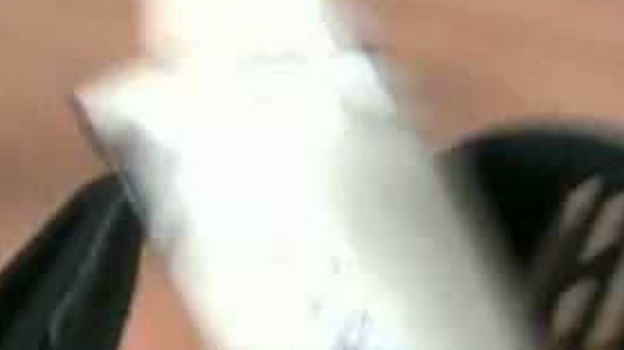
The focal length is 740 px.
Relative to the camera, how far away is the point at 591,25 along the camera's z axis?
704 mm

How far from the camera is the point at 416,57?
74.3cm

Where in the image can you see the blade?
[333,346]

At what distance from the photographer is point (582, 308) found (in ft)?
0.92

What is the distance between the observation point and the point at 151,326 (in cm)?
56.9

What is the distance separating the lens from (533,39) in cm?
73.0

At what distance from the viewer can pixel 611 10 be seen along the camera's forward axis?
0.70 metres

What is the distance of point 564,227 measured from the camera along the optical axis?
12.13 inches

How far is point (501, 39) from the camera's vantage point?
0.74 meters
